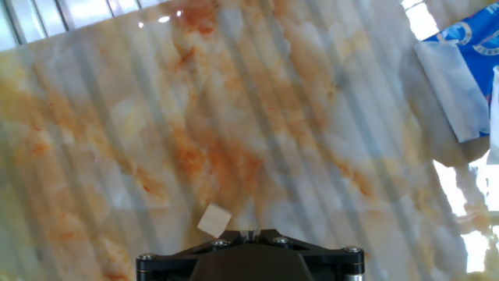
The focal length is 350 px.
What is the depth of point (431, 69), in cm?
30.6
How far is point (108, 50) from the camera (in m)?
0.293
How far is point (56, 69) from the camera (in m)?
0.288
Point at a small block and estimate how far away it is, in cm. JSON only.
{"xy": [215, 218], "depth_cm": 29.0}
